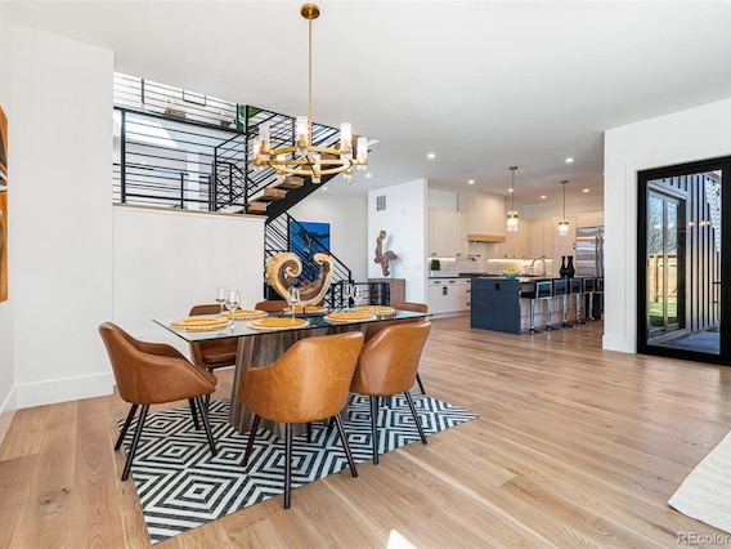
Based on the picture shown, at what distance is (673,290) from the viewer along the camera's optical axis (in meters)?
5.09

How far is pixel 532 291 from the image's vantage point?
679 centimetres

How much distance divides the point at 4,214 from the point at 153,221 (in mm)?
1328

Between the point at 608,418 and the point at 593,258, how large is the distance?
696 centimetres

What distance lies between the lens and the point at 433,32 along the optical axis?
306 cm

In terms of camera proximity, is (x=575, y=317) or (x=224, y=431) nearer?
(x=224, y=431)

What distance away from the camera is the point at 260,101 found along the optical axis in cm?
428

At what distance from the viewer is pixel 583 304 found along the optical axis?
7.95 m

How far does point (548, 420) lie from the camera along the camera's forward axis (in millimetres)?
2853

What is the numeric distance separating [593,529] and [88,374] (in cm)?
371

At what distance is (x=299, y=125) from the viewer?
2.91 meters

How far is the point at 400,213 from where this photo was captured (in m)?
8.72

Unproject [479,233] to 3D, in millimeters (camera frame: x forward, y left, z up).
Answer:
(9534, -2782, 999)

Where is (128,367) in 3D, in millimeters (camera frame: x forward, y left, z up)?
(1978, 1265, -496)

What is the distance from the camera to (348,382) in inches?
78.3

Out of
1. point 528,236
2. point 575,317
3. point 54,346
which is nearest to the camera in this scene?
point 54,346

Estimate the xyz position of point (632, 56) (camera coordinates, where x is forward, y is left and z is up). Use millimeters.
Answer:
(3432, -2314, 1898)

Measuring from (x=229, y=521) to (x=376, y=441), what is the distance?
872 mm

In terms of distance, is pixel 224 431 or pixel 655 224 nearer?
pixel 224 431

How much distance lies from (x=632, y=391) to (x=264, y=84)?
15.0ft

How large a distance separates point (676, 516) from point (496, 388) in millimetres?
1816

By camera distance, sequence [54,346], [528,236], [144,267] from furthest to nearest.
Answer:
[528,236], [144,267], [54,346]

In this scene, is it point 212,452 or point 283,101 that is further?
point 283,101
